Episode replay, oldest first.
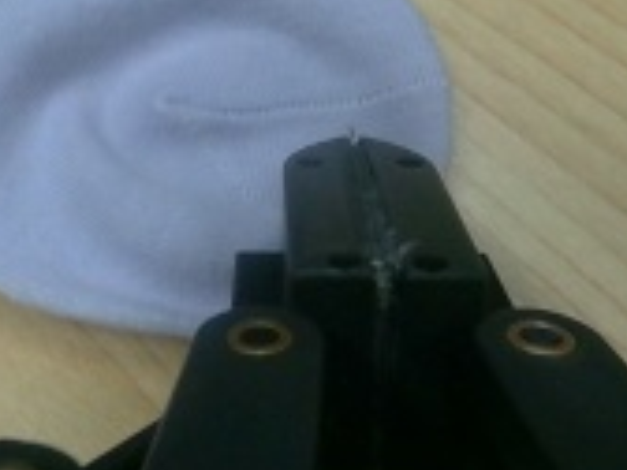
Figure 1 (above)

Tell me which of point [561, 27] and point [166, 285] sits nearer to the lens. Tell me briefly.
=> Point [166, 285], by the look of it.
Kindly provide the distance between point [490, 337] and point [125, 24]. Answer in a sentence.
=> It's about 6.4 cm.
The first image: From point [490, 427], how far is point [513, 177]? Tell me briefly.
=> About 5.9 cm.
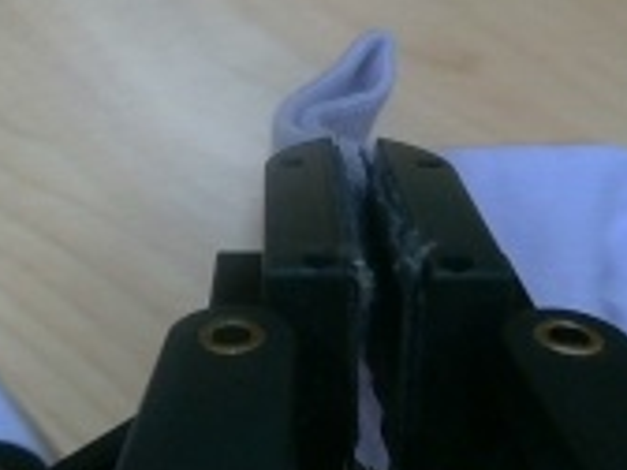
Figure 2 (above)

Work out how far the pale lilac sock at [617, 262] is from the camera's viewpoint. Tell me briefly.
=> About 19.7 cm.
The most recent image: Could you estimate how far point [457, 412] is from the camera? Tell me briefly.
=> 7.8 cm from the camera.
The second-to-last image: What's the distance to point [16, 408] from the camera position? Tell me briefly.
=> Close to 10.7 cm.
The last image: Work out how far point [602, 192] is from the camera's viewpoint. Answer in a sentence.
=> Point [602, 192] sits about 20.2 cm away.
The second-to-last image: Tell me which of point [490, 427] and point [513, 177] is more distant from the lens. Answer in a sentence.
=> I'd go with point [513, 177].
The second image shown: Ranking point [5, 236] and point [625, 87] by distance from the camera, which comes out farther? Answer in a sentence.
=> My answer is point [625, 87].
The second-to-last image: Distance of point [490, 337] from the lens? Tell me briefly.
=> 7.2 cm, roughly.
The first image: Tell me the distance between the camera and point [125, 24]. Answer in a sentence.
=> It's 10.5 cm away.
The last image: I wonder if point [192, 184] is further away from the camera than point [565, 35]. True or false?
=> false
